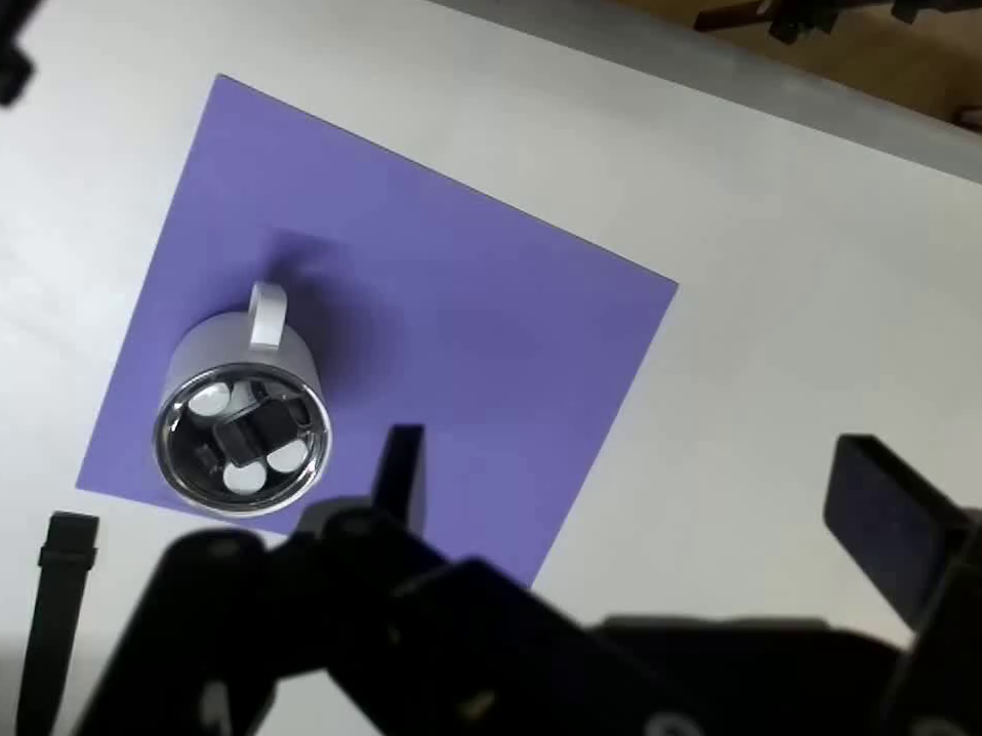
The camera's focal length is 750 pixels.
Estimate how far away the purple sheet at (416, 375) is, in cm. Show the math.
Real span ≈ 32.6 cm
Opposite edges: (145, 279), (602, 442)
Apparent span = √((602 - 145)² + (442 - 279)²) = 485 px
Distance from the camera = focal length × real span / apparent span = 750 × 32.6 / 485 = 50.4 cm
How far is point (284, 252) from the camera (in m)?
0.446
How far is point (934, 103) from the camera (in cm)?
156.1
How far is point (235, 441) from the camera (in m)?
0.375
